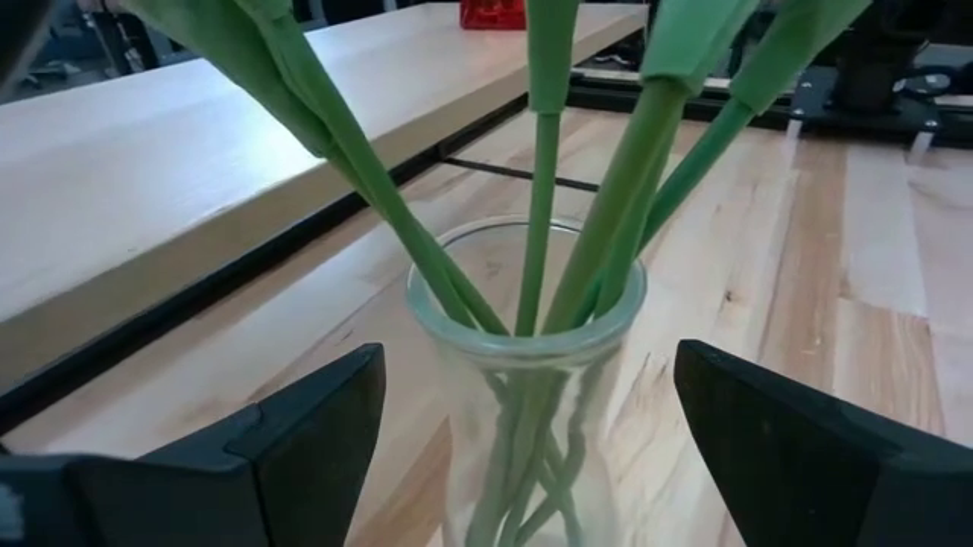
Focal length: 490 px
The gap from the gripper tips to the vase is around 0.021 meters.
